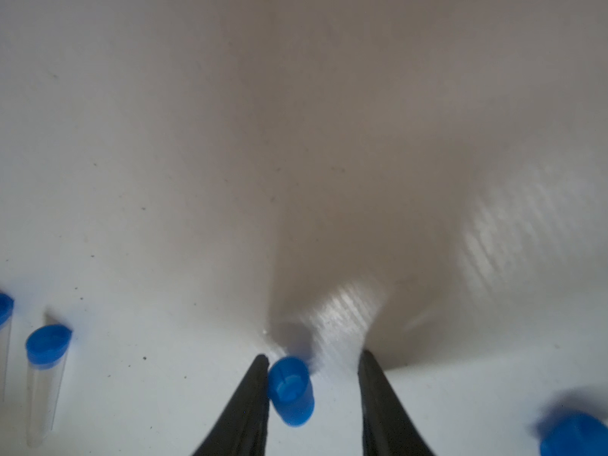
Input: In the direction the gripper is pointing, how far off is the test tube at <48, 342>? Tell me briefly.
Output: Around 29 mm to go.
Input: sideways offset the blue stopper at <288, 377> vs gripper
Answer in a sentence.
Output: It comes to 8 mm left.
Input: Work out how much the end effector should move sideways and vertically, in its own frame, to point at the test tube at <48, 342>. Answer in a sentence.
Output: It's 136 mm left and 23 mm down.
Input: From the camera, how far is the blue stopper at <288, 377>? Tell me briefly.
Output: Looks like 95 mm.
